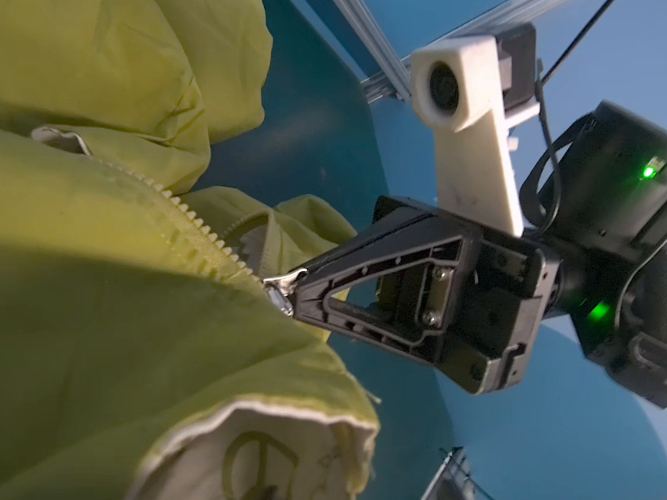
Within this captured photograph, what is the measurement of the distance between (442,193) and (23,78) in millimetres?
199

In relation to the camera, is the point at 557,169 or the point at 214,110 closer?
the point at 557,169

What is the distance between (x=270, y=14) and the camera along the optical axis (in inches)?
20.97

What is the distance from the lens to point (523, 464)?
70.6 cm

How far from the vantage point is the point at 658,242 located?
20.5cm

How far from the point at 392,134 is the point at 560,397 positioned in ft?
1.827

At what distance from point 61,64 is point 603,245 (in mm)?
288

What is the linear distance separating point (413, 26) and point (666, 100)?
1.431ft

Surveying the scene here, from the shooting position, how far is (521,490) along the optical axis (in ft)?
2.314

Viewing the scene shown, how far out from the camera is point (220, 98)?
0.310 m

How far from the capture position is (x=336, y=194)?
55.7 cm

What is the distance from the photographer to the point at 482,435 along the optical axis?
0.738 metres

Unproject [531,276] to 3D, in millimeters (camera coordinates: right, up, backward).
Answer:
(84, -11, -168)

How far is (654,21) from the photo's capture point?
2.132 ft

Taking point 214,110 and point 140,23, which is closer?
point 140,23

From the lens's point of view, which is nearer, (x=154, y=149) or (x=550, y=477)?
(x=154, y=149)

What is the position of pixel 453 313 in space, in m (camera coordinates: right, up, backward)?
(0.057, -0.028, -0.186)

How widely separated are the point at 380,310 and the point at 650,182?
15.0 centimetres

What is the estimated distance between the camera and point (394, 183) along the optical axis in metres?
0.824

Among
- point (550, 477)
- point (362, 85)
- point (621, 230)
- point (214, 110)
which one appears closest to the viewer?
point (621, 230)

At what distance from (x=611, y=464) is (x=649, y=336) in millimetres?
591

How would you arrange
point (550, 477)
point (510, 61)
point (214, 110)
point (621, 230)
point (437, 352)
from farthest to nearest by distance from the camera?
1. point (550, 477)
2. point (214, 110)
3. point (621, 230)
4. point (437, 352)
5. point (510, 61)

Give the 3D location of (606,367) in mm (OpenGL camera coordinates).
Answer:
(170, -68, -240)
